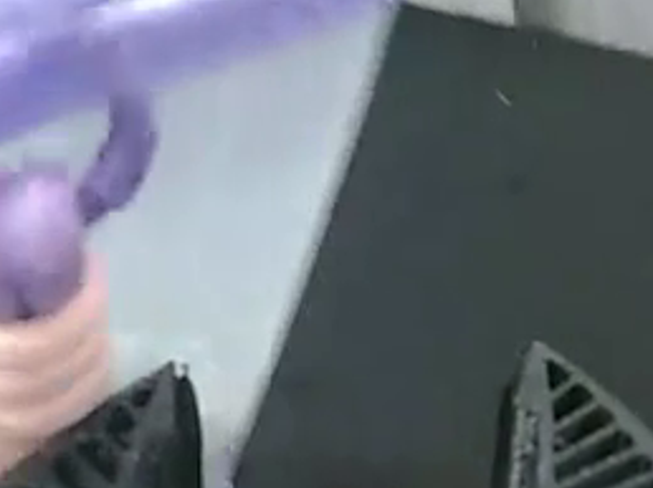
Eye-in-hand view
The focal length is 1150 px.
[request] Pixel (477,438) and pixel (553,69): which one is nearer to the camera?
[reply] Pixel (477,438).
[request] Any idea how far pixel (59,486) is from pixel (477,438)?
[reply] 0.211 metres.
[request] Find the real distance, not the image one, between pixel (358,233) and pixel (385,362).
[reply] 0.051 metres.
